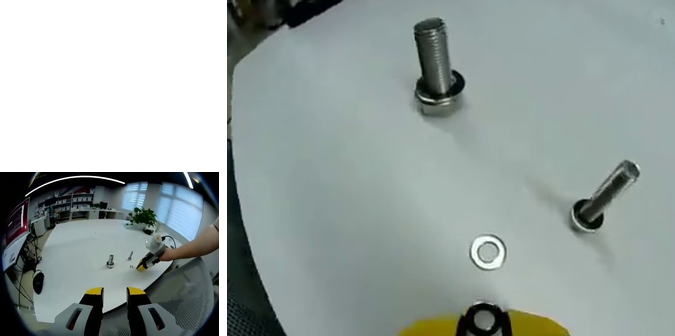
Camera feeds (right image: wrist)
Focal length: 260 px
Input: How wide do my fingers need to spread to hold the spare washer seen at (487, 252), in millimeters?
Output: About 20 mm.
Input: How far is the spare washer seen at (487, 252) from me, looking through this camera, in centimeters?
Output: 14.1 cm, roughly.
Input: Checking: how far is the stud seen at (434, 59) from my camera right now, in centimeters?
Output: It's roughly 14.4 cm from the lens.
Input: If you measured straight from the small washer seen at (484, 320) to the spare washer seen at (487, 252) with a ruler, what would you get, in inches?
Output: I get 1.5 in.
